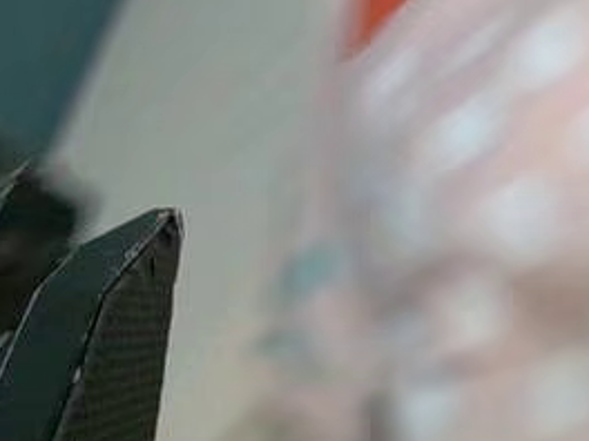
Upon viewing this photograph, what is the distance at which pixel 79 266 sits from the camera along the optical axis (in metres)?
0.095

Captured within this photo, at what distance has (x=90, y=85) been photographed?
0.850 metres

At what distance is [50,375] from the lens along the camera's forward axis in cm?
8.0

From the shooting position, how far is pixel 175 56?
817mm

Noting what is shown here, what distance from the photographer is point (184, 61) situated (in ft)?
2.646

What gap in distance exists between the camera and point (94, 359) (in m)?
0.083
